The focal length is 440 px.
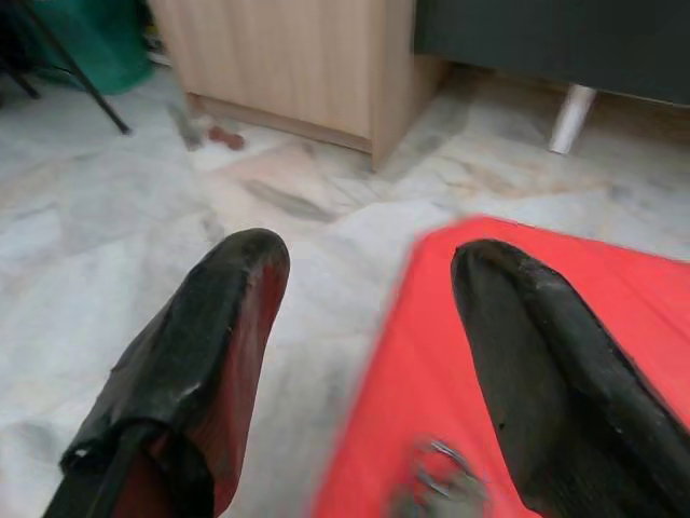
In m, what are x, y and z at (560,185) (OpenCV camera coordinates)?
(0.499, -0.154, 0.956)

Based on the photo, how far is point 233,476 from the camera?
0.070m

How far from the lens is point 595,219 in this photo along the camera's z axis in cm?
88.4

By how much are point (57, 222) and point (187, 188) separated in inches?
10.94

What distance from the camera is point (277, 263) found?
0.307ft

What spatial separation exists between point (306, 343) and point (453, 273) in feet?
2.152

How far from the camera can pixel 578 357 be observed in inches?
2.30

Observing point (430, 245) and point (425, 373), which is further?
point (430, 245)

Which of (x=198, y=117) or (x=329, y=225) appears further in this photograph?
(x=198, y=117)

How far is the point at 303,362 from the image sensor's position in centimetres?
71.8

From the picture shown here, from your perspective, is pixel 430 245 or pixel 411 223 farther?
pixel 411 223

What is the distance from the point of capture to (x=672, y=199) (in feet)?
3.001

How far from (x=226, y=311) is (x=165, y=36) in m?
1.139

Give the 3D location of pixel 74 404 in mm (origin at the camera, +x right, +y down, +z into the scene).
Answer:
(-421, 241, 691)

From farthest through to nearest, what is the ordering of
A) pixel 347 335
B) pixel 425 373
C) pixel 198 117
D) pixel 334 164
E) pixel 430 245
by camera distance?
pixel 198 117 → pixel 334 164 → pixel 347 335 → pixel 430 245 → pixel 425 373

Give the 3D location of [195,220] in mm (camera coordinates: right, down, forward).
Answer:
(-302, -70, 915)

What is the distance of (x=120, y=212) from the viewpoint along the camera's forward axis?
942 mm

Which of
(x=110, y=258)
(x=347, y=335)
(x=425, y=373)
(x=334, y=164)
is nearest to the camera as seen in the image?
(x=425, y=373)

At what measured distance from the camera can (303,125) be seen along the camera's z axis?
1026 millimetres

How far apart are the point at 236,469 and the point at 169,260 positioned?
0.845 meters

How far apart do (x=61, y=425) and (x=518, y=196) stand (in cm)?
94.6

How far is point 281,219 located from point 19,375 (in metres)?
0.533

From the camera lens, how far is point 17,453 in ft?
2.096
